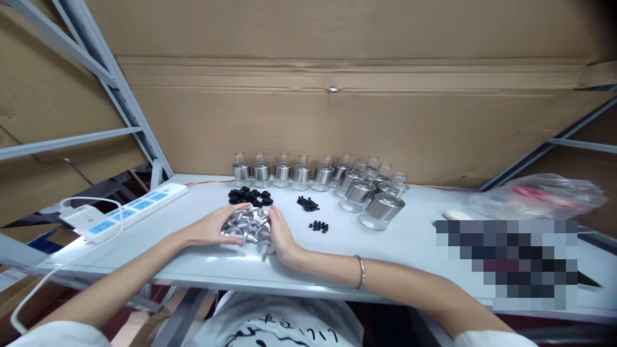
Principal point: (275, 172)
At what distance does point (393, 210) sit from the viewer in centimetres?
31.8

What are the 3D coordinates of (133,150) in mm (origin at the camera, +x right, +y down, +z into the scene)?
(-450, -91, 482)

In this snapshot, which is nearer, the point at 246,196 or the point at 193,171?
the point at 246,196

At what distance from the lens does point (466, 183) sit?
0.538 metres

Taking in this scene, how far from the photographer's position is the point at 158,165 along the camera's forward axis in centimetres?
54.0

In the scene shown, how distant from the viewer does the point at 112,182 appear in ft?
3.195

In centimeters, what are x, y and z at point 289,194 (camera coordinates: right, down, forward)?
(4.4, 8.8, 47.2)

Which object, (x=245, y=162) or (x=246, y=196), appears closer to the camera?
(x=246, y=196)

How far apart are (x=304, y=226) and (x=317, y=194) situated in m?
0.160

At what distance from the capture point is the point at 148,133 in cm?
47.5

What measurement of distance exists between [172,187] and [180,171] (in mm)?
146

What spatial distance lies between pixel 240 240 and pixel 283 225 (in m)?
0.087

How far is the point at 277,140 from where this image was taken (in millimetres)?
465

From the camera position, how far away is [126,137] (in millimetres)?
456

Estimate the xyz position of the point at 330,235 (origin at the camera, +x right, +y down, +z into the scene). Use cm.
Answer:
(12.3, 18.2, 33.5)

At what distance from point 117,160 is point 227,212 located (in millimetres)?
445

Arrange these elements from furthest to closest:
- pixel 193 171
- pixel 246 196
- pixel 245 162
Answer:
pixel 193 171 > pixel 245 162 > pixel 246 196

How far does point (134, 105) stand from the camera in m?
0.417

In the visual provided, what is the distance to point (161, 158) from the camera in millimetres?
536

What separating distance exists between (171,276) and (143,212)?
0.709 ft

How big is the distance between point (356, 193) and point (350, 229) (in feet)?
0.367

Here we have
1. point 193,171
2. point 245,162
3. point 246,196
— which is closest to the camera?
point 246,196

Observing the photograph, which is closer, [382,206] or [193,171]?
[382,206]
